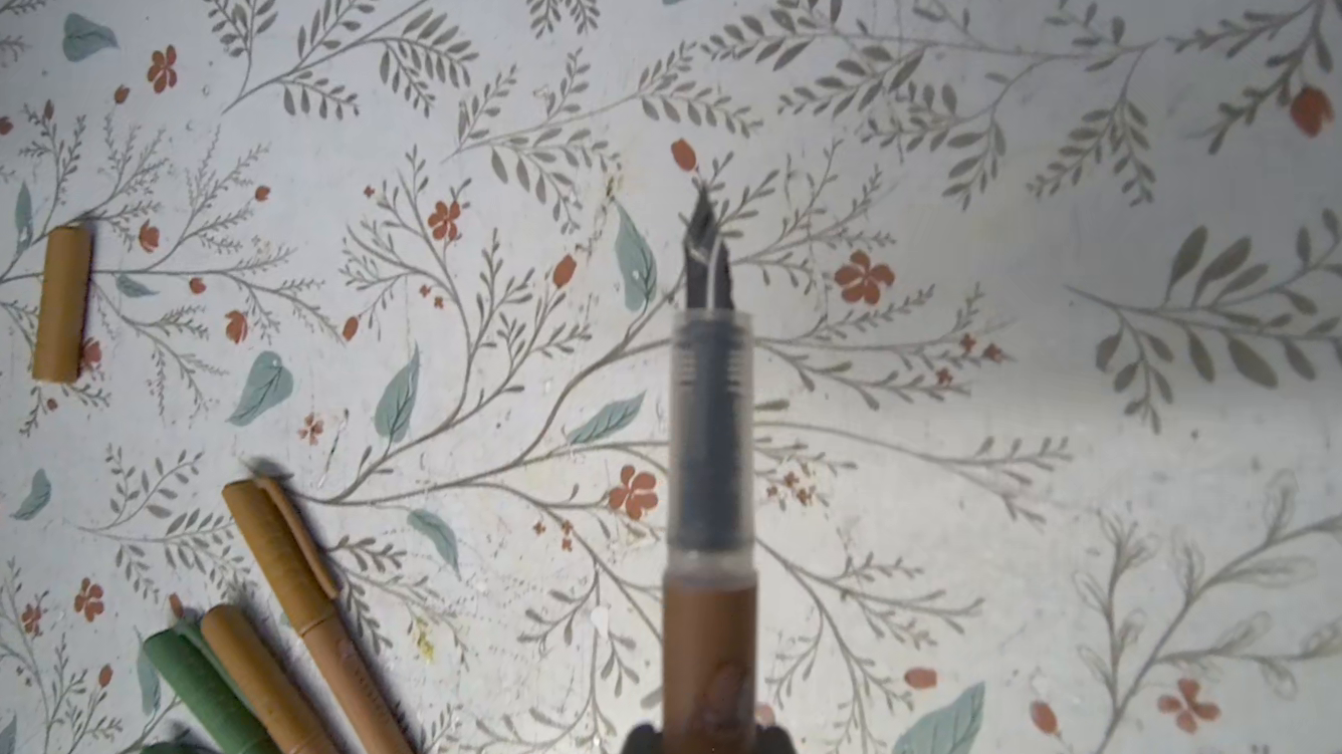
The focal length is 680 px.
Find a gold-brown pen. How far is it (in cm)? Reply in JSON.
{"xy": [710, 724], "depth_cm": 7.4}
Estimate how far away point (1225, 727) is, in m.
0.164
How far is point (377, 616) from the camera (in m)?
0.235
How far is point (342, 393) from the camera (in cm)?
23.9
